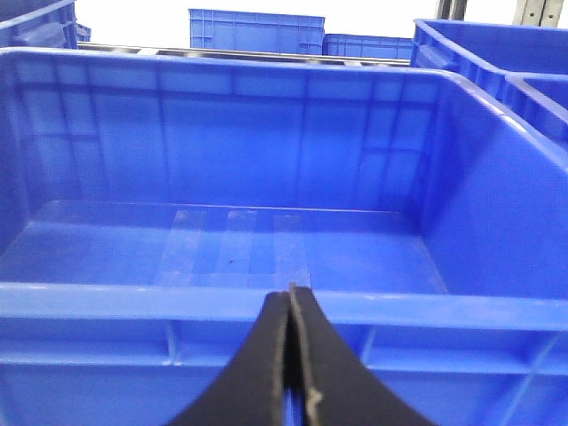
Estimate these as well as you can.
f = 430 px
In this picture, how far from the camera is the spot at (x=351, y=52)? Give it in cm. 133.4 centimeters
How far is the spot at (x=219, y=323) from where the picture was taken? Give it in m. 0.139 meters
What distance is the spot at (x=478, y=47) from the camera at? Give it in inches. 26.0 inches
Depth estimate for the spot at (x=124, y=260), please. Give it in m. 0.385 meters
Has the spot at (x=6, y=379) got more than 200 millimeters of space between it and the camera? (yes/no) no
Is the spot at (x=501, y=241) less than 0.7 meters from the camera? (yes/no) yes
